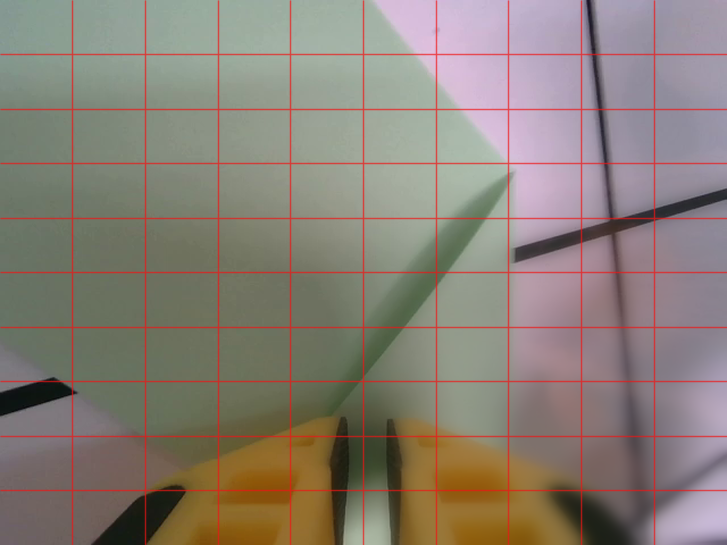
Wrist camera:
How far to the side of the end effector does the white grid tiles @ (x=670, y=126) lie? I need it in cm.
10.0 centimeters right.
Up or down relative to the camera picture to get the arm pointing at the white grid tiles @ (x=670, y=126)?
Up.
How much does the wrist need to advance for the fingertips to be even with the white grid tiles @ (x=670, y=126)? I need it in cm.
8.6 centimeters.
